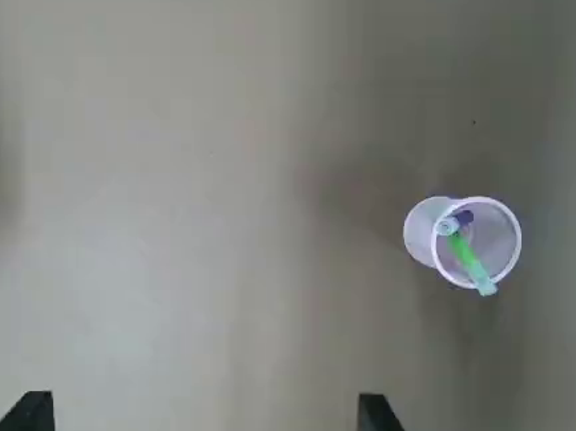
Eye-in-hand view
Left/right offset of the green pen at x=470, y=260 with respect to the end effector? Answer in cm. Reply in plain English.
The horizontal offset in the image from the tool tip to the green pen at x=470, y=260 is 23 cm right.
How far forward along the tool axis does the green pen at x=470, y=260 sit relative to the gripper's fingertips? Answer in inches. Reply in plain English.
Counting only the direction the gripper points, the green pen at x=470, y=260 is ahead of the jaw tips by 14 in.
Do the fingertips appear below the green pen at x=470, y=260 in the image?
Yes.
